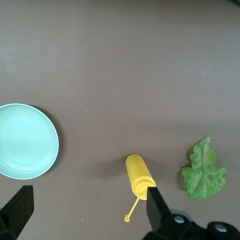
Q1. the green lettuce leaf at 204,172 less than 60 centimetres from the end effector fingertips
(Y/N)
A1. Y.

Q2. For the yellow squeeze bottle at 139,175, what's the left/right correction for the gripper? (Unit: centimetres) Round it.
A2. Right by 8 centimetres.

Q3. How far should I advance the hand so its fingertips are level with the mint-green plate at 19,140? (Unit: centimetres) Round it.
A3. ~34 centimetres.

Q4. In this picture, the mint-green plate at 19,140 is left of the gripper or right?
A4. Left.

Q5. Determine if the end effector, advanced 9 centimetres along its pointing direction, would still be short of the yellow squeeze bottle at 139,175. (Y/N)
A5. Y.

